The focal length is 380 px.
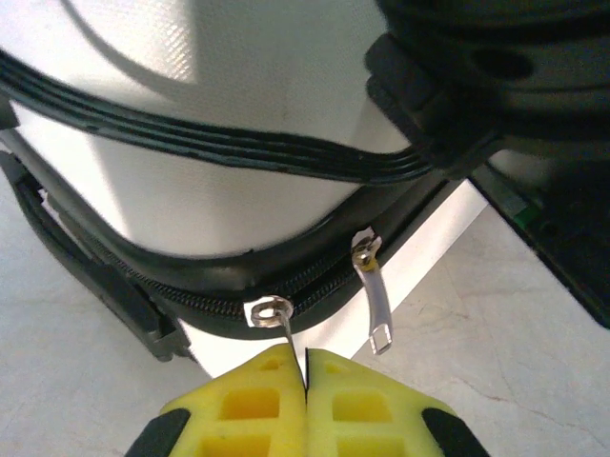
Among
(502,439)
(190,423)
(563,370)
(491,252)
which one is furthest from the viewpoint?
(491,252)

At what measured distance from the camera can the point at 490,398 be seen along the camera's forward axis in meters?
0.211

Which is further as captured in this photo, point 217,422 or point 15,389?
point 15,389

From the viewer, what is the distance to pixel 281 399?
0.069 meters

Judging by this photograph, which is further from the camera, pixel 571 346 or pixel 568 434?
pixel 571 346

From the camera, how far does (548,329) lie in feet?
0.796

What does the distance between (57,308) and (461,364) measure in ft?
0.884

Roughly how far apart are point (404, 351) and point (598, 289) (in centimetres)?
17.6

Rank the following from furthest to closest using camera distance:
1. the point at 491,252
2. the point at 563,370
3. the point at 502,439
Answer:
the point at 491,252 → the point at 563,370 → the point at 502,439

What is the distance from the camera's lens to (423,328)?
0.244m

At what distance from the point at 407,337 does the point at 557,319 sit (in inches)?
4.09

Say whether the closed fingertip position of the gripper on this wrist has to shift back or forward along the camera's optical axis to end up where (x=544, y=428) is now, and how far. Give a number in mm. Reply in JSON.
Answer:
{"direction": "forward", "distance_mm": 107}

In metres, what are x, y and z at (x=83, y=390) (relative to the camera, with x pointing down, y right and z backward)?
(0.094, -0.126, -0.216)

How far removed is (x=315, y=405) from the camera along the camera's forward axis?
0.065 metres

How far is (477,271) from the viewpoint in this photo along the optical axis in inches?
10.96

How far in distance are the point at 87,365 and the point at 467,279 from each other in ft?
0.857

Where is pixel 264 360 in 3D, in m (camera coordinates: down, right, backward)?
(0.029, -0.008, -0.083)

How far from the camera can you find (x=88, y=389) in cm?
21.6

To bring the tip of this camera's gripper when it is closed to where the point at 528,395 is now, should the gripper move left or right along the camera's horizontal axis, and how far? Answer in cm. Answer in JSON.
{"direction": "right", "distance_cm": 12.9}

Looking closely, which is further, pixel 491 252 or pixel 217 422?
pixel 491 252

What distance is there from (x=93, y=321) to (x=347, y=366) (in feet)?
0.747

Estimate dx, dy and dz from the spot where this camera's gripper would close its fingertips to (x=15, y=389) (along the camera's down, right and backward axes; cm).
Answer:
(5.8, -16.8, -12.4)

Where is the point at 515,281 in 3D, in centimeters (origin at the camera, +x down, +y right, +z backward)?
(3.8, 15.7, -27.1)

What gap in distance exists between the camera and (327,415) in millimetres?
63

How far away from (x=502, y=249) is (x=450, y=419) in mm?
269

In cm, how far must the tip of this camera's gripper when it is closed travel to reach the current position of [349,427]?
3.4

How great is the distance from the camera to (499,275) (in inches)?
10.84
